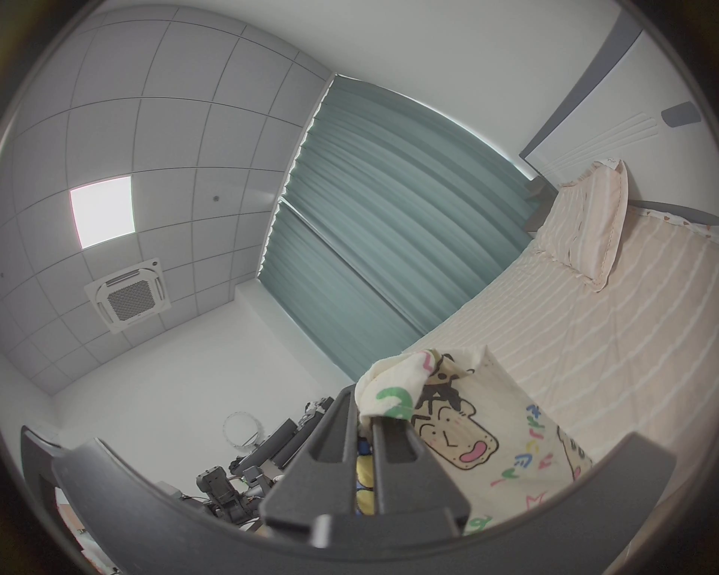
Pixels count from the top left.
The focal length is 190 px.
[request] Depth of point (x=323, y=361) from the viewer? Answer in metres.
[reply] 2.92 meters
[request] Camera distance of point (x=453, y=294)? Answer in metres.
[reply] 1.74 meters
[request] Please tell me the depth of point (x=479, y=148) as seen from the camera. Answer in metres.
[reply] 1.22 meters
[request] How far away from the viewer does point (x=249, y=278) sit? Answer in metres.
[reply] 3.20 meters
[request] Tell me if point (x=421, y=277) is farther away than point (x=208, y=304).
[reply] Nope
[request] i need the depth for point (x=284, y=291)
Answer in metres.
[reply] 3.01 meters
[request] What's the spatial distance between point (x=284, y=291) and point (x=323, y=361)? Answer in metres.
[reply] 1.27 meters
